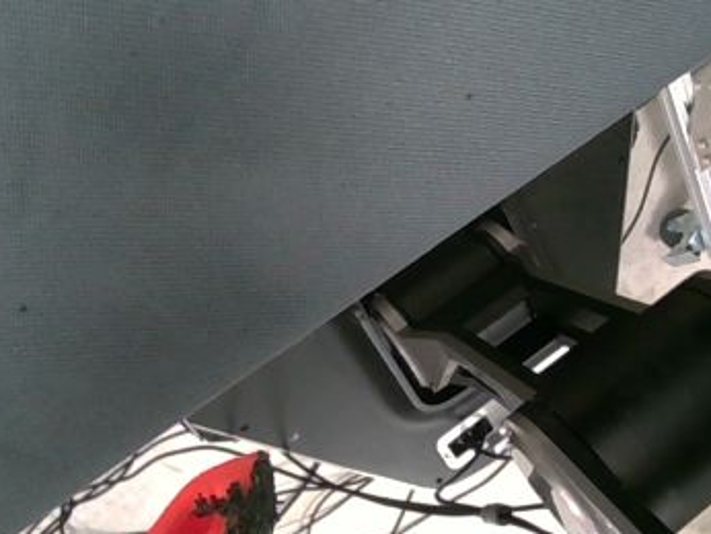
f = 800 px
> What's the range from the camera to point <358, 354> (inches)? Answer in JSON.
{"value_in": 34.3}
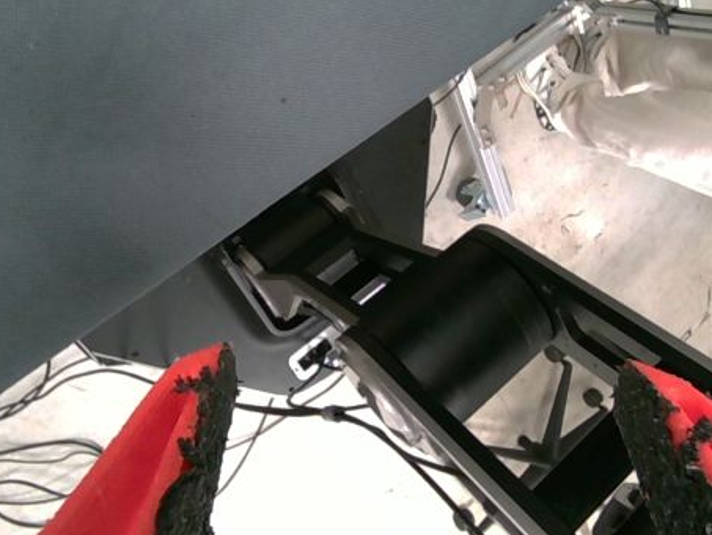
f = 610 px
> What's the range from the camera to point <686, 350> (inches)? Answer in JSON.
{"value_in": 16.2}
